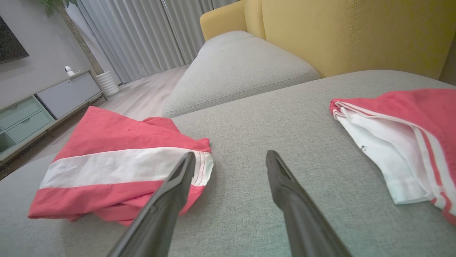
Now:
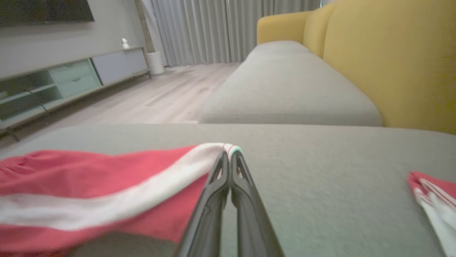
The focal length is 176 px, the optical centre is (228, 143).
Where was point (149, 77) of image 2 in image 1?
[104, 99]
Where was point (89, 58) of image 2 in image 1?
[34, 94]
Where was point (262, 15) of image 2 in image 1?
[203, 12]
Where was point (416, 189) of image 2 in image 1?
[333, 110]
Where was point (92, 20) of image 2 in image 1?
[26, 55]
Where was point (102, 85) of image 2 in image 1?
[55, 120]
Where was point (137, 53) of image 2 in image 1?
[85, 78]
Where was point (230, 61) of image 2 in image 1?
[184, 64]
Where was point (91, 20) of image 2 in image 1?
[25, 56]
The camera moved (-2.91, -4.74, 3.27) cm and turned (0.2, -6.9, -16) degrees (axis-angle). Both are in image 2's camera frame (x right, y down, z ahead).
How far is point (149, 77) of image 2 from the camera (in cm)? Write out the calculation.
Same point in image 1: (104, 99)
Lens distortion: small
With the camera's turn undone = (104, 99) rotated by (-0.2, 6.9, 16) degrees = (148, 75)
Parallax in y = 75 - 77 = -2 px, too small to triangulate
Estimated depth ≈ 305.0 cm
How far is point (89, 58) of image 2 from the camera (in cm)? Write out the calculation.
Same point in image 1: (34, 94)
Lens distortion: too large to triangulate
Estimated depth ≈ 189.6 cm
